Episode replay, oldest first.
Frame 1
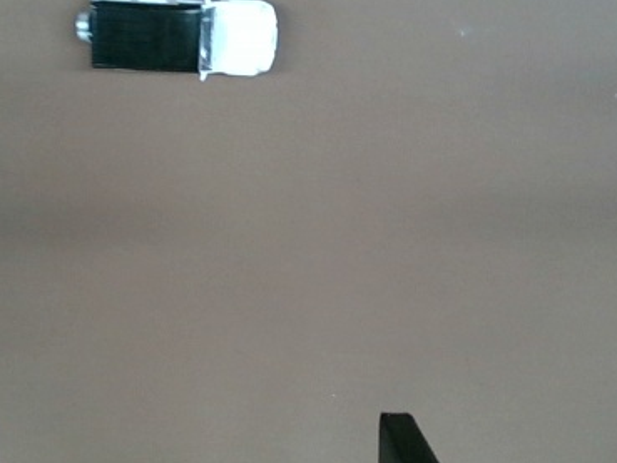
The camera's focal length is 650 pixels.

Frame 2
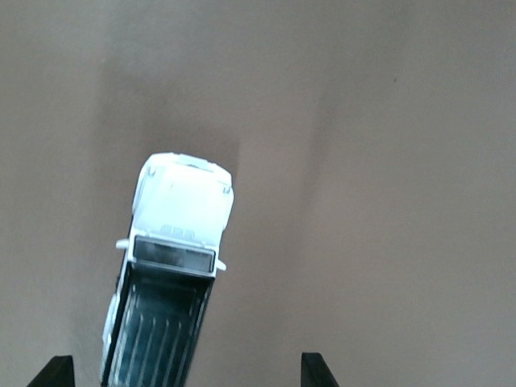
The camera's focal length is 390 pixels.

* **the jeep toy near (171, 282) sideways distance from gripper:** 0.010 m left
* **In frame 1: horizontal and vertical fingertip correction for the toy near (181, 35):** 0.023 m left, then 0.134 m up
